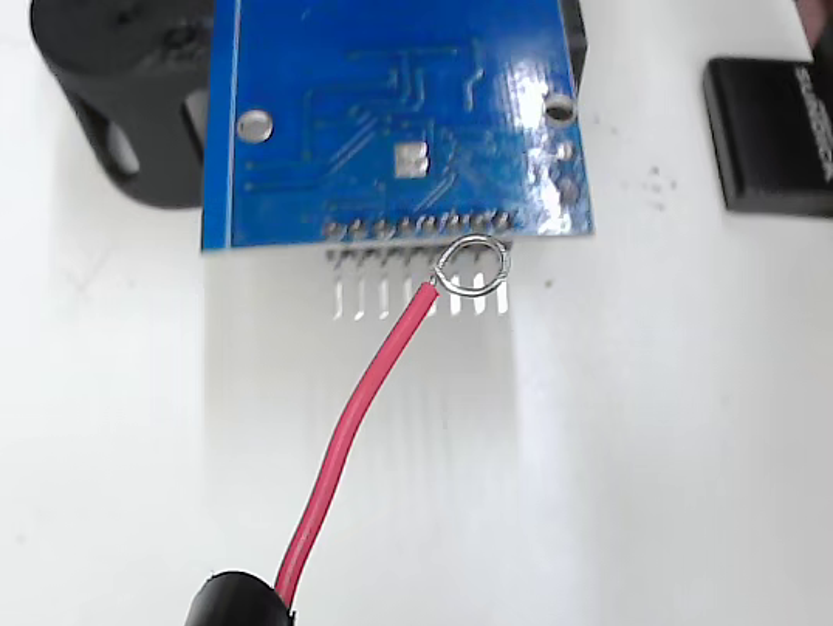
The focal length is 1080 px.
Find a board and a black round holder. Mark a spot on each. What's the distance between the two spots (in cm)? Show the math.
Board: at (383, 110), depth ≈ 24.2 cm
Black round holder: at (129, 93), depth ≈ 26.3 cm
Gap across the image ≈ 6.6 cm
Depth gap = 26.3 − 24.2 = 2.1 cm
Straight-line distance = √(gap across the image² + depth gap²) = √(6.6² + 2.1²) = 6.9 cm
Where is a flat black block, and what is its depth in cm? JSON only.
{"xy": [770, 134], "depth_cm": 31.0}
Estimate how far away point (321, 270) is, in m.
0.32
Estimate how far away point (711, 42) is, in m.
0.34
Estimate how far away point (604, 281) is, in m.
0.31
